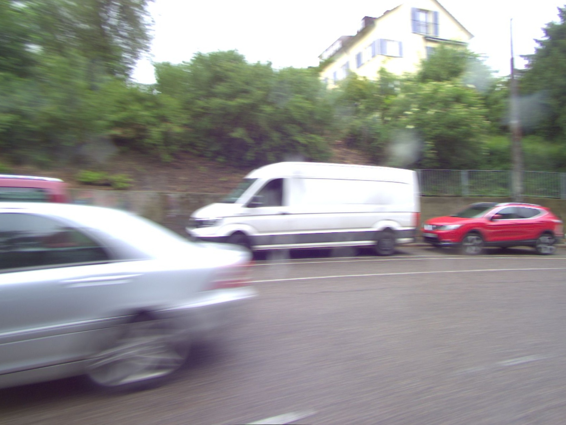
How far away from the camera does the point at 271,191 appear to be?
8937 mm

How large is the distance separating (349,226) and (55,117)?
31.8 feet

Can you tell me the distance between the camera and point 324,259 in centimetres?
914

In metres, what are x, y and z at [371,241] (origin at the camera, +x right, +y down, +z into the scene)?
(2.56, 0.82, 10.16)

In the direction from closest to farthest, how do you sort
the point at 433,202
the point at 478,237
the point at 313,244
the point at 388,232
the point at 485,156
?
the point at 313,244, the point at 388,232, the point at 478,237, the point at 433,202, the point at 485,156

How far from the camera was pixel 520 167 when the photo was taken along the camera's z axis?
18.3 m

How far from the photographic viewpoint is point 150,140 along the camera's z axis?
13.1 metres

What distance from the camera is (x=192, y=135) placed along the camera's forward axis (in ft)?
50.9

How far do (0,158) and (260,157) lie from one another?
9.30 m

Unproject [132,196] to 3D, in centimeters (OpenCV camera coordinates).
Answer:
(-516, -53, 1183)

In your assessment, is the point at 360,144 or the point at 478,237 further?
the point at 360,144

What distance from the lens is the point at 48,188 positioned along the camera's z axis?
718 cm

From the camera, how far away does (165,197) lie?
487 inches

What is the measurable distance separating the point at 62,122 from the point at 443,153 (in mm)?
15032

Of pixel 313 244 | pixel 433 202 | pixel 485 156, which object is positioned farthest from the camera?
pixel 485 156

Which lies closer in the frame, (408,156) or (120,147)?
(120,147)

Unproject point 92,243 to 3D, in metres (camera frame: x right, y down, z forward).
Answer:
(-1.47, 0.23, 2.65)

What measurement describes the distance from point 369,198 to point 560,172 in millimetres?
13491

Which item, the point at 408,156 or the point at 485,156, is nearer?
the point at 408,156

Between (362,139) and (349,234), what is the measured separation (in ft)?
34.8

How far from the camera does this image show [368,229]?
395 inches

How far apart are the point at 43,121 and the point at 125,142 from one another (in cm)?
343

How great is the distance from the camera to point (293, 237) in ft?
29.9
